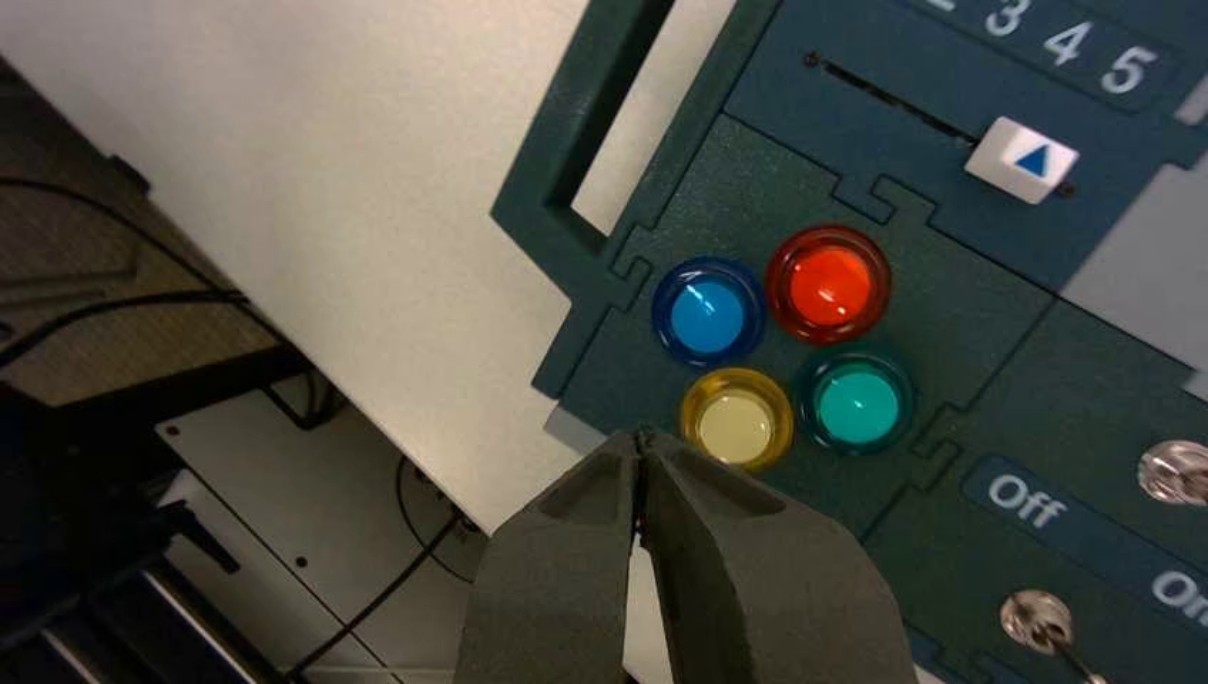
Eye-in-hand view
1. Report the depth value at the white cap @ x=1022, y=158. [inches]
about 5.4 inches
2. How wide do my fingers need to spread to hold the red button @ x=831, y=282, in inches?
about 1.3 inches
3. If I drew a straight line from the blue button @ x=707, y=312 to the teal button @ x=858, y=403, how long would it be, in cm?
about 4.7 centimetres
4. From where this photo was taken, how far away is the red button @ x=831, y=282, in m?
about 0.159 metres
